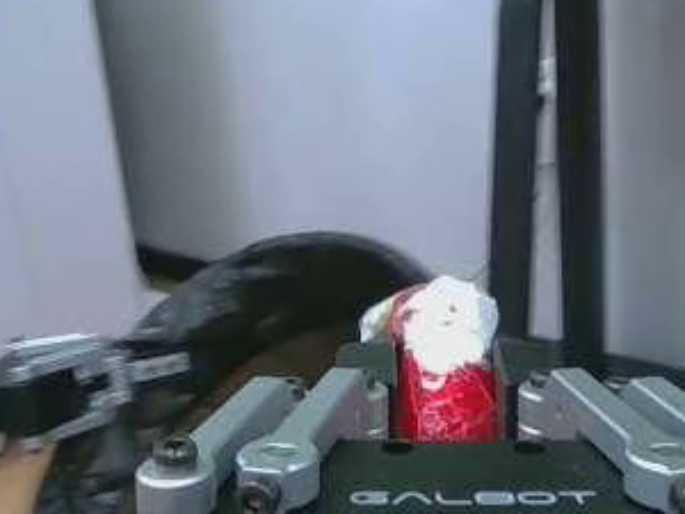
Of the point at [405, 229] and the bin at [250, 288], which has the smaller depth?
bin at [250, 288]
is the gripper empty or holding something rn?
It's holding a red and white item between its jaws.
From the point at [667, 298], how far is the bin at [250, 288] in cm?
73
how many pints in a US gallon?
8 pints
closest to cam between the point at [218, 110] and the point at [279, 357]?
point at [279, 357]
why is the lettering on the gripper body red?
It's not red, it's white/silver.
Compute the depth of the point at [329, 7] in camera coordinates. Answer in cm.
121
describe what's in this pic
A Galbot gripper holds a crumpled red and white item, with a round opening lined in black plastic behind it, a second gripper at the left and pale walls in the background.
